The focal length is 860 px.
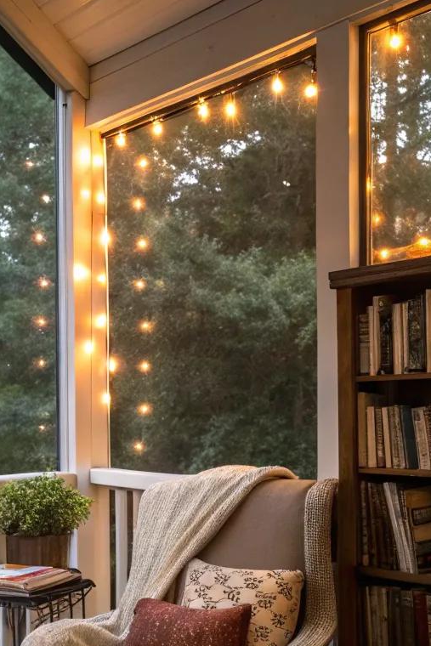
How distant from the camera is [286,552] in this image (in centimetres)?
246

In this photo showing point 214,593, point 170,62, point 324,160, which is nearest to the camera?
point 214,593

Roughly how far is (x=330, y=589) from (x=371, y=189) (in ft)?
4.30

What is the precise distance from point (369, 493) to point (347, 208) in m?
0.93

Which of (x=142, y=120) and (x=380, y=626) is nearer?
(x=380, y=626)

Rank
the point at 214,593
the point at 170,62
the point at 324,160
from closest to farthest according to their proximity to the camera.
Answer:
1. the point at 214,593
2. the point at 324,160
3. the point at 170,62

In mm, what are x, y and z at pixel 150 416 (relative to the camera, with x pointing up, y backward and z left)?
(-385, -3508, 266)

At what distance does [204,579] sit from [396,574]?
575 millimetres

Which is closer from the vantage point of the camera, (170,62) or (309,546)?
(309,546)

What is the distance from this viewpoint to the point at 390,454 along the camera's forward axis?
2.55 m

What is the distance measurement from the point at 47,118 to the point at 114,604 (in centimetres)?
211

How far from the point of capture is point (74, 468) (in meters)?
3.61

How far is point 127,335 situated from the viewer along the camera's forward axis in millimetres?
3671

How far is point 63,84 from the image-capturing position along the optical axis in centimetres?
380

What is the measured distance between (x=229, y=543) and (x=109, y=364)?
1.38 m

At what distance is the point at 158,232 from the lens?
355cm

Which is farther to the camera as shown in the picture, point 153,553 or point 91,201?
point 91,201

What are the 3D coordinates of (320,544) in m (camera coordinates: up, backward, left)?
(-0.64, -2.43, -0.31)

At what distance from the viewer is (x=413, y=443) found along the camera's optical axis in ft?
8.20

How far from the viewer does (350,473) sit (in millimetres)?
2579

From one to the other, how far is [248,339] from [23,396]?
3.33 ft

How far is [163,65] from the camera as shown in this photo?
138 inches

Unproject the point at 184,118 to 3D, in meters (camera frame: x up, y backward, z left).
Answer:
(0.79, -3.53, 0.12)
